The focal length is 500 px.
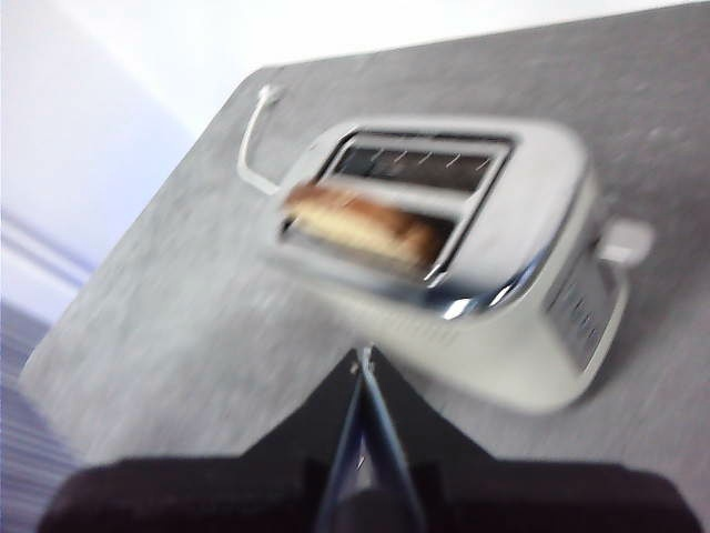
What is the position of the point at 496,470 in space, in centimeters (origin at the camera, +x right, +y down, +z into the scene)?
(1.5, 2.3, 5.7)

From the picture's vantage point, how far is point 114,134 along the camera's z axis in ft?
4.600

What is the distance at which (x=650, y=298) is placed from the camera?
40.4 centimetres

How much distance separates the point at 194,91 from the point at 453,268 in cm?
122.1

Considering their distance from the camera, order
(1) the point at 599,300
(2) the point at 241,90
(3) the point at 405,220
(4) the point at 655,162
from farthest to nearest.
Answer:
1. (2) the point at 241,90
2. (4) the point at 655,162
3. (1) the point at 599,300
4. (3) the point at 405,220

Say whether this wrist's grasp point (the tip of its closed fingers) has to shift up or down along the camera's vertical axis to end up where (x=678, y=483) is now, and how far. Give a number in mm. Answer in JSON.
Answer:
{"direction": "down", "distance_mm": 115}

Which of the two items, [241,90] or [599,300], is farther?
[241,90]

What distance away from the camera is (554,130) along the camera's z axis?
1.015 feet

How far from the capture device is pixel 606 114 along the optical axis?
20.84 inches

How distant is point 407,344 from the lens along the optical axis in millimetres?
390

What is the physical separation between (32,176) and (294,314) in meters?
1.063

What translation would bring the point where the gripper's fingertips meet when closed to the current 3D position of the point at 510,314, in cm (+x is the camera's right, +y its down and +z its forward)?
(8.0, -0.2, 15.2)

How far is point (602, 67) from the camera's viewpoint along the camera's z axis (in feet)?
1.869

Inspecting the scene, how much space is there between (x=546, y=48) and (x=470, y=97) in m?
0.107

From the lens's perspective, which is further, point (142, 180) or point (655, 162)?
point (142, 180)

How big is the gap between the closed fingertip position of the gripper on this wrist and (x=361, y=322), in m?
0.289

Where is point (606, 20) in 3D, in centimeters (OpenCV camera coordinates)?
(29.4, -29.6, 60.8)

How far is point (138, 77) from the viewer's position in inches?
54.82

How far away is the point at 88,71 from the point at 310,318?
44.55 inches

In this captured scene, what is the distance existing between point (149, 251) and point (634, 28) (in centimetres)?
79.0

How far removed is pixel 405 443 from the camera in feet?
0.275

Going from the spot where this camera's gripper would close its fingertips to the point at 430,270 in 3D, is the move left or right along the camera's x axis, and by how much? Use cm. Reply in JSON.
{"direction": "right", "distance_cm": 3.9}

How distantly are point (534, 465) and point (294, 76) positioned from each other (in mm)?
1006

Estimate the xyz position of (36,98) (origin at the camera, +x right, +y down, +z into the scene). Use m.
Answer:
(-0.817, -0.416, 1.250)

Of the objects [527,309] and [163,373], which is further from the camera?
[163,373]

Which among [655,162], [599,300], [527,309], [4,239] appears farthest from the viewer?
[4,239]

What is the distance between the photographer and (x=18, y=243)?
128.6 centimetres
